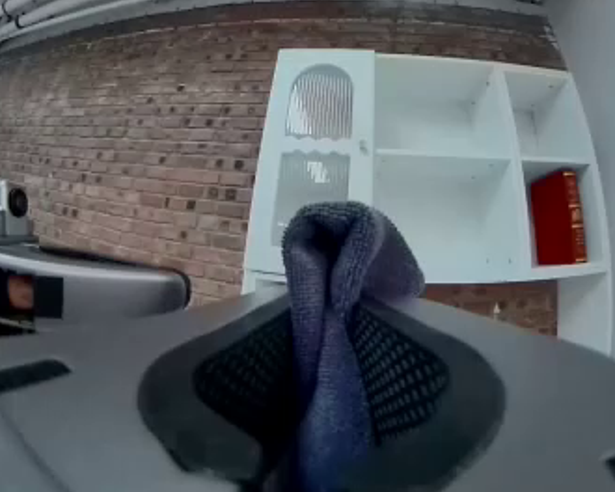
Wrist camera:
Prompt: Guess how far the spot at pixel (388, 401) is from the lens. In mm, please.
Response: 90 mm

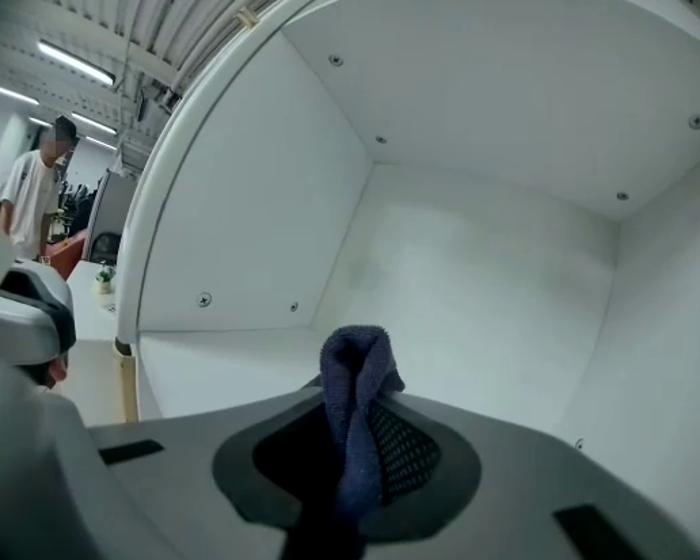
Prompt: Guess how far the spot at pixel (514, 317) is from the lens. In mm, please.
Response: 202 mm

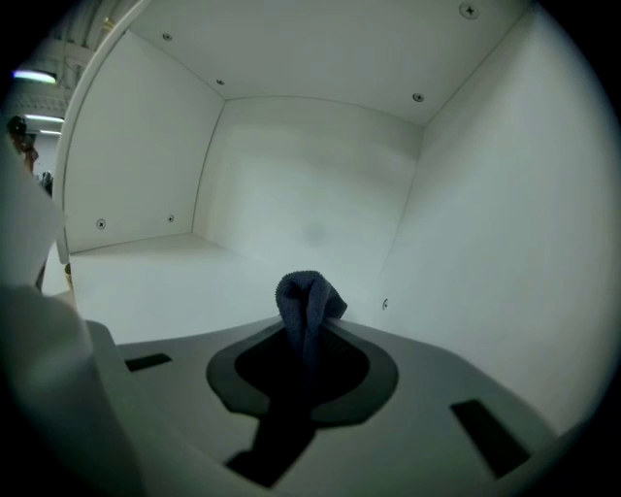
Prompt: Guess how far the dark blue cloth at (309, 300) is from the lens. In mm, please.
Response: 94 mm

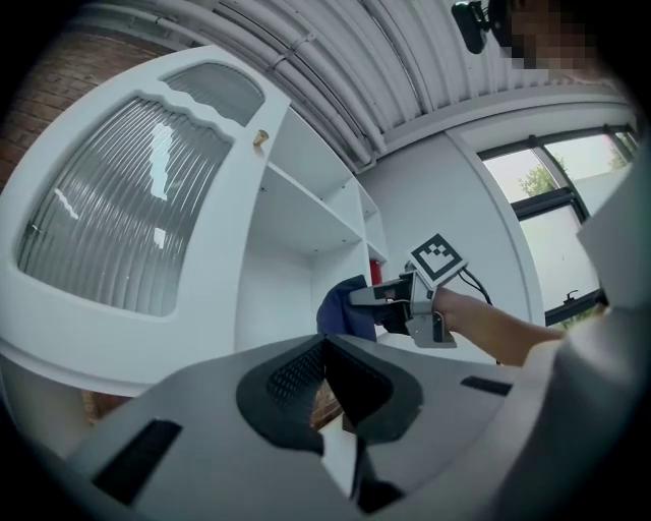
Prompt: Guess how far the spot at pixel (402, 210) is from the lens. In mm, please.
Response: 1071 mm

